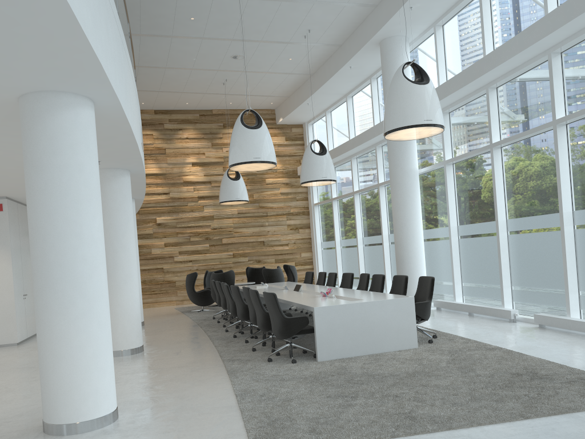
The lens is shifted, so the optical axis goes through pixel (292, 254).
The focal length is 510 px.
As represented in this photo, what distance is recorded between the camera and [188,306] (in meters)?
16.4

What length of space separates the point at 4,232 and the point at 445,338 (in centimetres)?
890

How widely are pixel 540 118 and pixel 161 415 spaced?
24.0 ft

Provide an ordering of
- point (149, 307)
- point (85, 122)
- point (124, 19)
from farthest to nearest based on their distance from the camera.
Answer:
point (149, 307) → point (124, 19) → point (85, 122)

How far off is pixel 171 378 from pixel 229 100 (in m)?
12.3

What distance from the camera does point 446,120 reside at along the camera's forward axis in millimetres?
10774

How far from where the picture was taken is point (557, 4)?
7.70 m

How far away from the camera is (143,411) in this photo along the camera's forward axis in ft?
16.7

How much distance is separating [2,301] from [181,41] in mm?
7086

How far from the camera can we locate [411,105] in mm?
7032

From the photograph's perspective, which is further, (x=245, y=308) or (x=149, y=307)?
(x=149, y=307)

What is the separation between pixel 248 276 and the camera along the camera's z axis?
16437 millimetres

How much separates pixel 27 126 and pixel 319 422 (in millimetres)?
3705

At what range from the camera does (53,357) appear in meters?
4.56

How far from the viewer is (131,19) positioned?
10.8m

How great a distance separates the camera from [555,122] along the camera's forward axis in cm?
770

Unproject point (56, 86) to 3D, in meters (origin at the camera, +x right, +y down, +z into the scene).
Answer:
(-2.08, -1.48, 4.47)

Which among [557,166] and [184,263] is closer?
[557,166]

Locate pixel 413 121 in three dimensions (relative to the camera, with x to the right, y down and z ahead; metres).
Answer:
(1.67, -1.84, 7.00)

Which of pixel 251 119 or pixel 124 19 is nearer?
pixel 124 19

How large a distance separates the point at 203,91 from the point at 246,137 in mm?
7784

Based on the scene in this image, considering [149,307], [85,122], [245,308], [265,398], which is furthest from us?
[149,307]

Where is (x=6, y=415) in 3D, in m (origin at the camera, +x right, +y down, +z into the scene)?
(-3.01, 1.70, 5.33)
